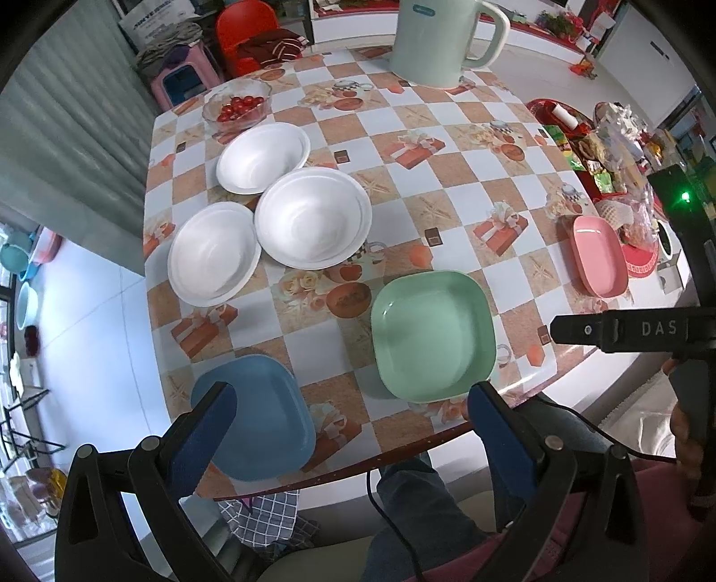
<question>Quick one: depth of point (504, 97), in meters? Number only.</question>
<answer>0.406</answer>
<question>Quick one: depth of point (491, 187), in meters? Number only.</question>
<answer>0.356</answer>
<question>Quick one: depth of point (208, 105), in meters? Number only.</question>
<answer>0.346</answer>
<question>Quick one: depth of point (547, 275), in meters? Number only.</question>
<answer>0.330</answer>
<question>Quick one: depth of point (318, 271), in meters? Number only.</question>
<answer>0.333</answer>
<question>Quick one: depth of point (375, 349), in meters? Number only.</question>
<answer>0.296</answer>
